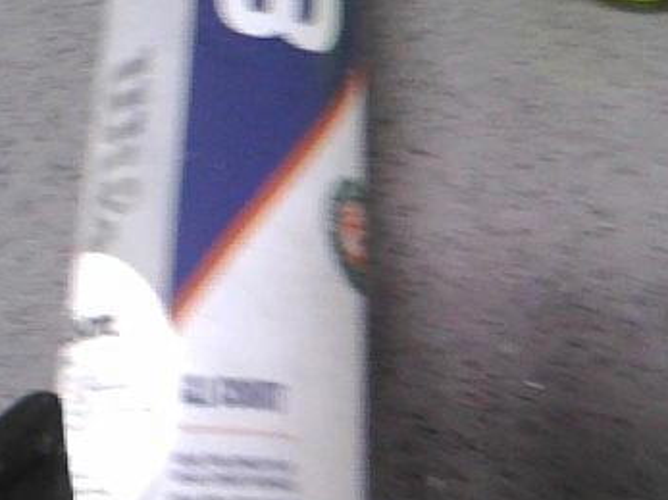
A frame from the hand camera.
Q: left or right for the can at (233, 310)
A: Left.
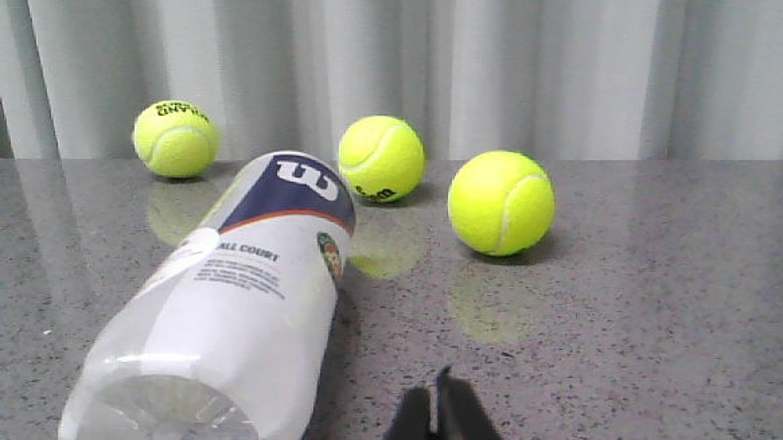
Q: left or right for the tennis can at (222, 334)
A: Left.
